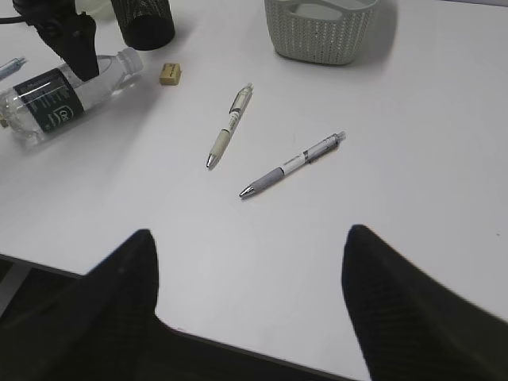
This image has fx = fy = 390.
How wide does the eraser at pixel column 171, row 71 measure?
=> 0.025 m
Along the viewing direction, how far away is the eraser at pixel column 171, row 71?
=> 0.513 m
